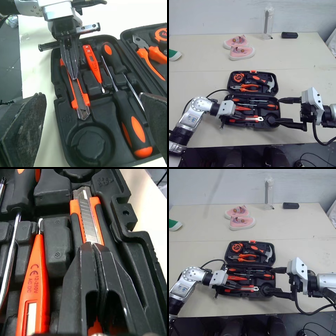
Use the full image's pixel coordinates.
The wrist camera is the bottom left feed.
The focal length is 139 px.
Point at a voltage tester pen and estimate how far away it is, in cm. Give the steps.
Location: (33, 283)
Opposite edges: (23, 284), (49, 287)
Span in the image = √((49 − 23)² + (287 − 284)²) = 26 px
Actual span ≈ 1.7 cm
Depth = focal length × actual span / span in the image = 139 × 1.7 / 26 = 9.1 cm
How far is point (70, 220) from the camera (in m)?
0.118
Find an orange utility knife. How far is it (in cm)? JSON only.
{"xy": [86, 215], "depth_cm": 11.8}
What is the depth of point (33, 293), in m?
0.088
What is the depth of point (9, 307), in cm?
9.2
